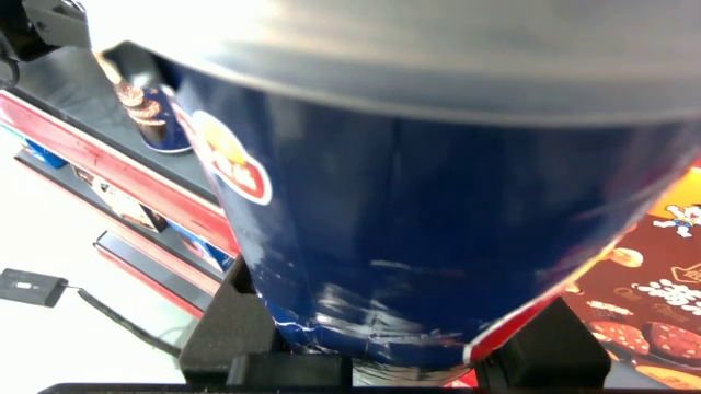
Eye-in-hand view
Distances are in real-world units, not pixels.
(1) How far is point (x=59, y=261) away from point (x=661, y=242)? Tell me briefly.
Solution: About 152.7 centimeters.
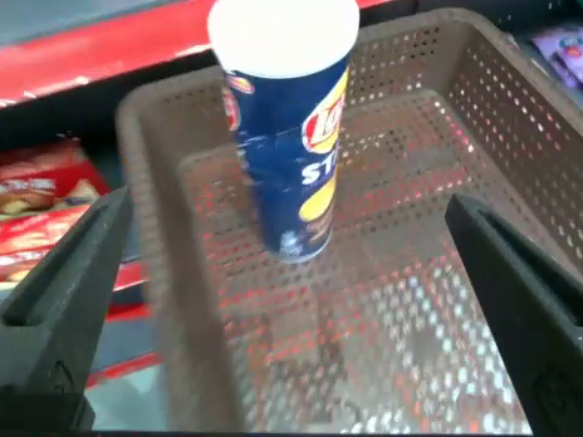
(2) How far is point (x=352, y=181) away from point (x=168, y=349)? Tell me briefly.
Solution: About 25.0 centimeters.
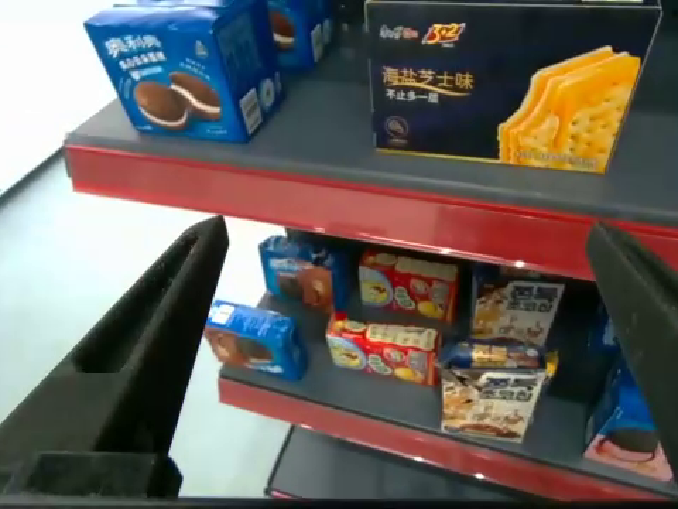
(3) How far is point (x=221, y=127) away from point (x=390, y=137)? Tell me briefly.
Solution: About 12.8 centimeters.
